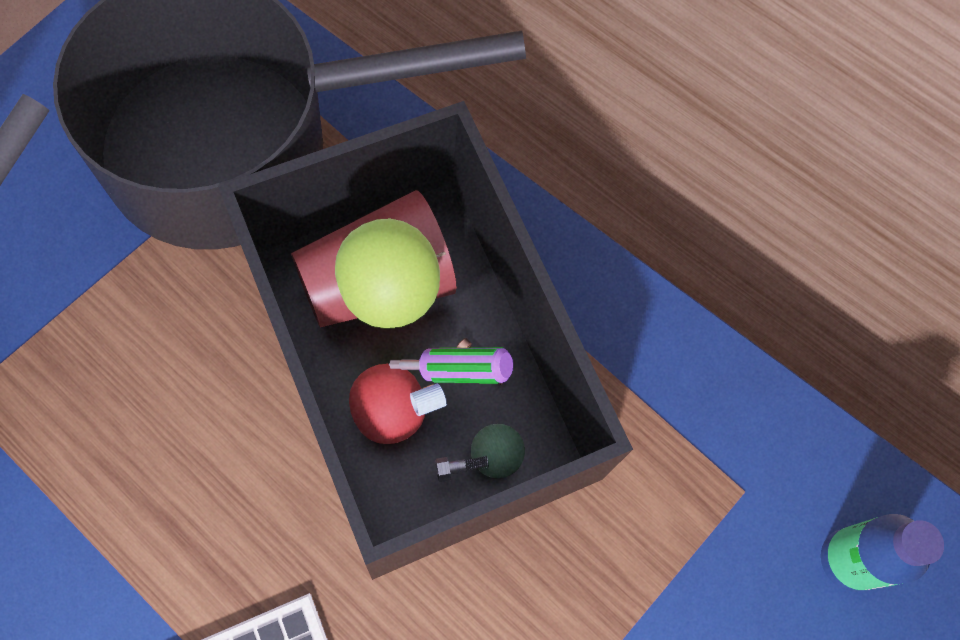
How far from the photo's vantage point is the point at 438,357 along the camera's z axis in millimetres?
731

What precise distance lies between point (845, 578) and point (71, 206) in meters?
0.708

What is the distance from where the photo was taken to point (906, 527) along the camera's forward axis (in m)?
0.691

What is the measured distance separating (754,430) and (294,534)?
1.268 ft

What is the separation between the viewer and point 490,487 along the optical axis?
79.6 cm

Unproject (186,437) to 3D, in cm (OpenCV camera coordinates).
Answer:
(-23.5, 9.4, 79.7)

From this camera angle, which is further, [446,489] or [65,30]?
[65,30]

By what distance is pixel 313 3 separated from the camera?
1.228m

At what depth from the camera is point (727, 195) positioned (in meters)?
0.962

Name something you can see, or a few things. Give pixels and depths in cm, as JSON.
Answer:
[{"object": "cap", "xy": [428, 399], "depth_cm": 74.3}, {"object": "pot", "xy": [211, 101], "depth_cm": 89.3}]

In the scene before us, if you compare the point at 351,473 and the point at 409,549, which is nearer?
the point at 409,549

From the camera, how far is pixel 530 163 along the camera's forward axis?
117.8 cm

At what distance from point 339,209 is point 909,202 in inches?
18.38

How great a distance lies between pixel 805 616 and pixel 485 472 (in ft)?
0.912

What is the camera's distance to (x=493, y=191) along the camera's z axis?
0.759m

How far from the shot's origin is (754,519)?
80.7 cm

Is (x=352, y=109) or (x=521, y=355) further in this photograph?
(x=352, y=109)

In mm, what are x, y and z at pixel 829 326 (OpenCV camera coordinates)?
(360, 7, 1022)
